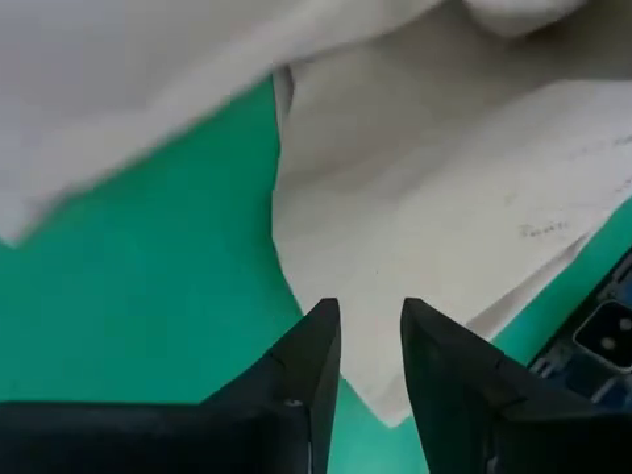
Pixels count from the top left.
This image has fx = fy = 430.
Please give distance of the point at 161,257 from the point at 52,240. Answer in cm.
approximately 4.8 centimeters
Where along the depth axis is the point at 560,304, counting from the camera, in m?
approximately 0.316 meters
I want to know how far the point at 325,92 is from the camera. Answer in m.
approximately 0.215 meters
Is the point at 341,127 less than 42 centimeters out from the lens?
yep
